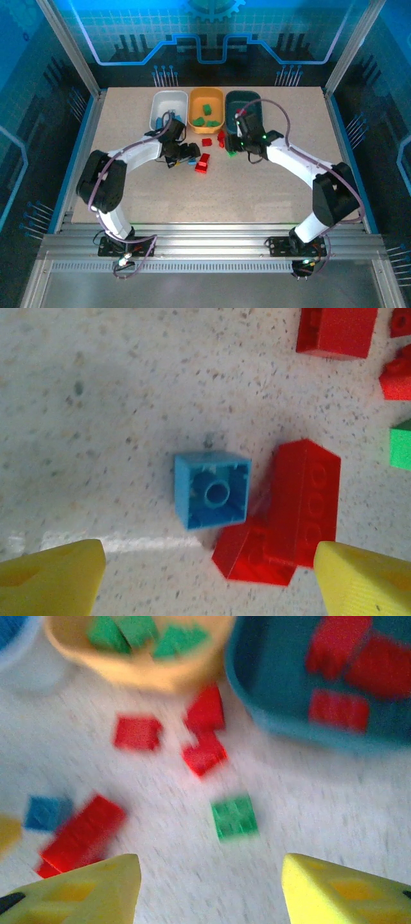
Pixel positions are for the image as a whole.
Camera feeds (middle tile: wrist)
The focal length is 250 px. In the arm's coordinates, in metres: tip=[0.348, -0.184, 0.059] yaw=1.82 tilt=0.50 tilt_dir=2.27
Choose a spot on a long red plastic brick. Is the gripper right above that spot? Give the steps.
Long red plastic brick: pixel (306, 500)
Going straight down, the gripper lands at: (186, 524)
Error right in the picture ≈ 0.058 m
Error up in the picture ≈ 0.007 m
Picture right, in the arm's axes = (cos(yaw), sin(yaw)) = (cos(1.82), sin(1.82)) = (-0.247, 0.969)
Picture up, in the arm's axes = (-sin(yaw), cos(yaw)) = (-0.969, -0.247)
Move = error right · picture right + error up · picture up = 0.058 · (-0.247, 0.969) + 0.007 · (-0.969, -0.247) = (-0.021, 0.054) m
New position = tip + move = (0.348, -0.184) + (-0.021, 0.054) = (0.327, -0.130) m
Length of the move = √((-0.021)² + 0.054²) = 0.058 m
Lined up (within 0.02 m)? 0.058 ≥ 0.02, so no
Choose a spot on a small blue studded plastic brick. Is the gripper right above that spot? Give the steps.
Small blue studded plastic brick: pixel (212, 497)
Going straight down, the gripper lands at: (186, 524)
Error right in the picture ≈ 0.015 m
Error up in the picture ≈ 0.011 m
Picture right, in the arm's axes = (cos(yaw), sin(yaw)) = (cos(1.82), sin(1.82)) = (-0.247, 0.969)
Picture up, in the arm's axes = (-sin(yaw), cos(yaw)) = (-0.969, -0.247)
Move = error right · picture right + error up · picture up = 0.015 · (-0.247, 0.969) + 0.011 · (-0.969, -0.247) = (-0.014, 0.012) m
New position = tip + move = (0.348, -0.184) + (-0.014, 0.012) = (0.334, -0.172) m
Length of the move = √((-0.014)² + 0.012²) = 0.018 m
Lined up (within 0.02 m)? 0.018 < 0.02, so yes
